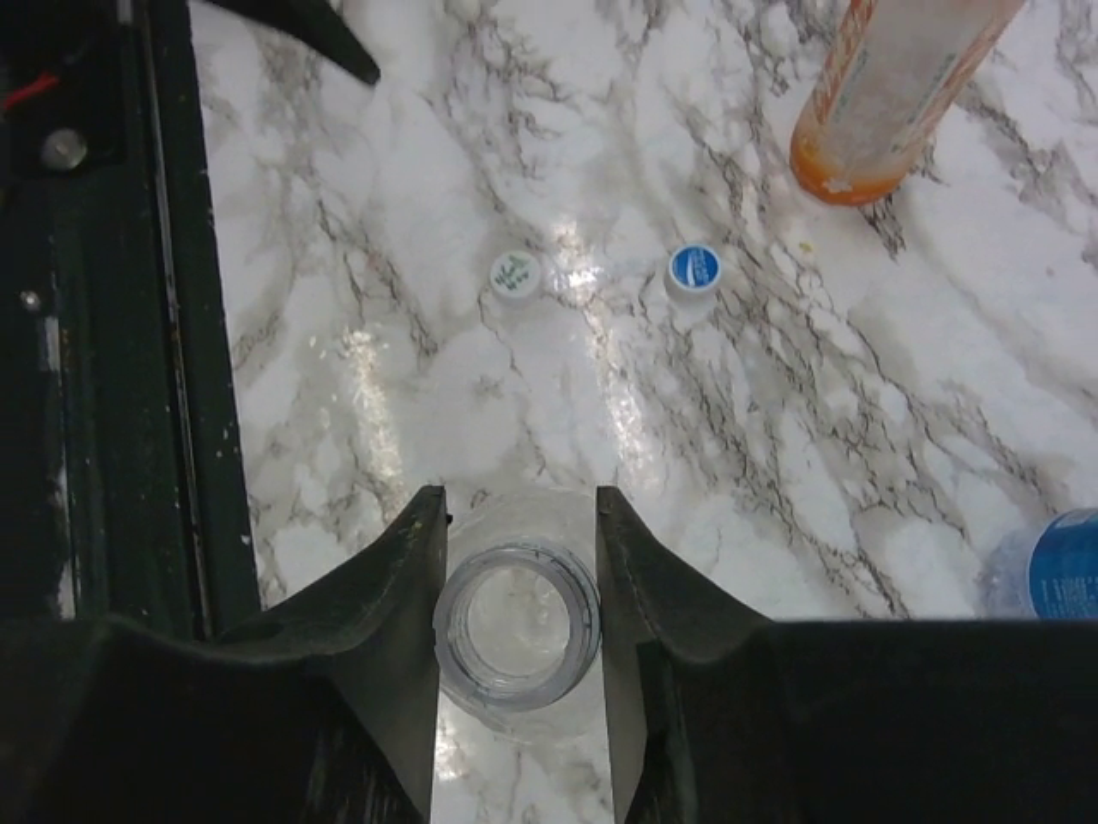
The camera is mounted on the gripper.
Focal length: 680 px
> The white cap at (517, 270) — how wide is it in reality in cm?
2.8
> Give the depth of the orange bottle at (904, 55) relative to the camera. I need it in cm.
27.1
